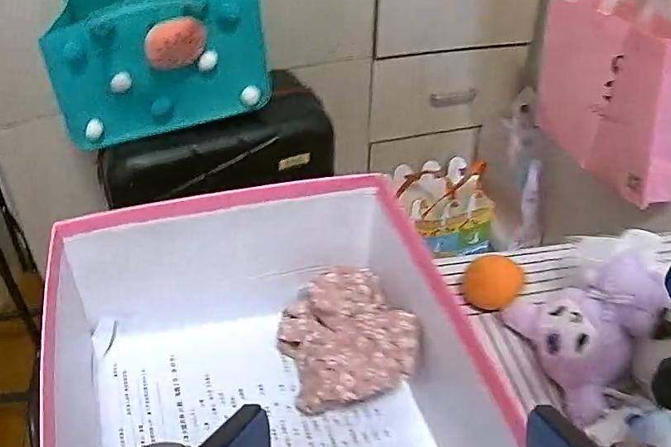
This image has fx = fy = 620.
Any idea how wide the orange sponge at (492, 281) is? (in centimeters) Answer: Around 4.8 cm across.
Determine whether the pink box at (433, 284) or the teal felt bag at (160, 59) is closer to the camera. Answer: The pink box, by the look of it.
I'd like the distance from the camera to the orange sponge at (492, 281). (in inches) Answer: It's 17.3 in away.
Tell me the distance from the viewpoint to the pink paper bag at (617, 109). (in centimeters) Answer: It's about 88.4 cm away.
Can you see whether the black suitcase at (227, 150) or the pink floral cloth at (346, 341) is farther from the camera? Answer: I'd go with the black suitcase.
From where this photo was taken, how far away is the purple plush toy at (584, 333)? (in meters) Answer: Roughly 0.392 m from the viewpoint.
